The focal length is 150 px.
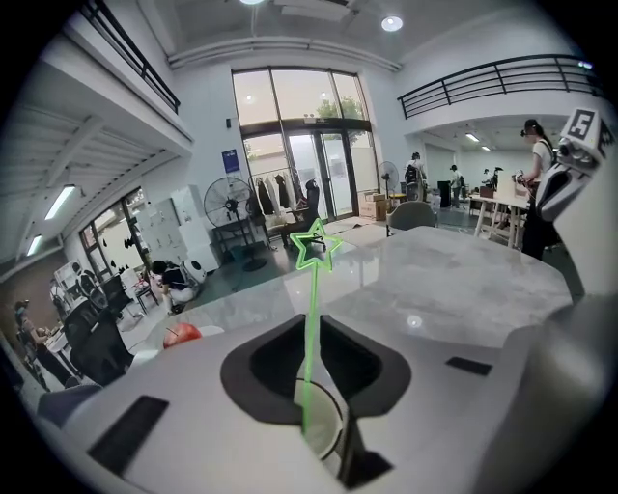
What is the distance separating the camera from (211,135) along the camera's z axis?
7.203 ft

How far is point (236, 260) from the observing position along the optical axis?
2.702m

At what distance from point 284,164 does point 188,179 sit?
2103 mm

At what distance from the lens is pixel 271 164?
3.020 metres

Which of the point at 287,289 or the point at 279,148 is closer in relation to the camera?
the point at 287,289

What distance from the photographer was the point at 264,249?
306.9 centimetres

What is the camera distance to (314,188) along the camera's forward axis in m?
2.273

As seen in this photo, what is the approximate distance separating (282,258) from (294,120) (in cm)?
322.6

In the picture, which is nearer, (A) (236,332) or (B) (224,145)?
(A) (236,332)

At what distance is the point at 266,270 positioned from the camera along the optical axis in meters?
2.165

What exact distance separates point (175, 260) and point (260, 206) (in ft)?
6.868

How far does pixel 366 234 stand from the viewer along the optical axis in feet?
8.856

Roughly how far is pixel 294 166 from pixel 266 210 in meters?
1.317

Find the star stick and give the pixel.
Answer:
[313, 297]

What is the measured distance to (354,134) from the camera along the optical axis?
3.389m

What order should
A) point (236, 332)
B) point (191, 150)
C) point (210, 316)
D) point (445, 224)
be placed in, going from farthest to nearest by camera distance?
1. point (445, 224)
2. point (191, 150)
3. point (210, 316)
4. point (236, 332)

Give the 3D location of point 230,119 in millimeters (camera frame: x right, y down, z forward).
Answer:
(-1676, -2630, 2213)

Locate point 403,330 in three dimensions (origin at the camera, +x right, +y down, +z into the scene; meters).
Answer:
(0.158, 0.146, 0.207)
